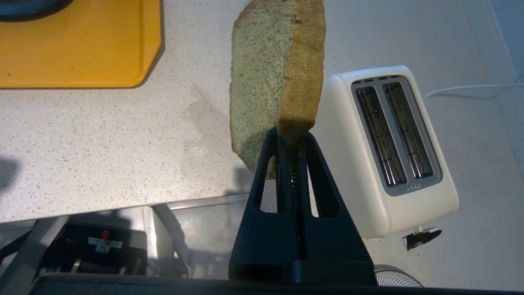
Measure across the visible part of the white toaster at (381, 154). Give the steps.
Real size ~ 20.1 cm
Endpoints: (350, 71), (409, 228)
Size in the image = sqrt((409 - 350)**2 + (228 - 71)**2) = 168 px
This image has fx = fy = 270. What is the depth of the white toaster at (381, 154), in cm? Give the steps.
Distance from the camera = focal length * real size / size in the image = 270 * 20.1 / 168 = 32.3 cm
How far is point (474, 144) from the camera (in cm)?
56.6
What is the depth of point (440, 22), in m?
0.627
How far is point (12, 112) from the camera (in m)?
0.387
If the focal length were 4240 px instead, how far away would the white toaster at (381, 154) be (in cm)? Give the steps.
Distance from the camera = focal length * real size / size in the image = 4240 * 20.1 / 168 = 507.3 cm
